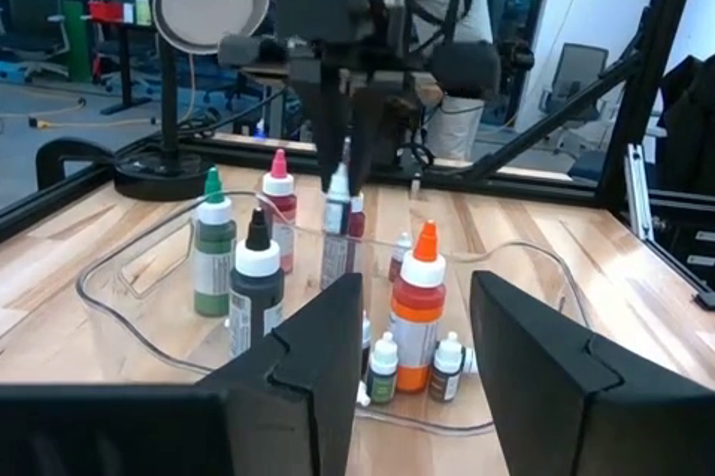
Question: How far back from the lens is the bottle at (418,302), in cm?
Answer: 31.1 centimeters.

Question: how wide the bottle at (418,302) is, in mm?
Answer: 33 millimeters.

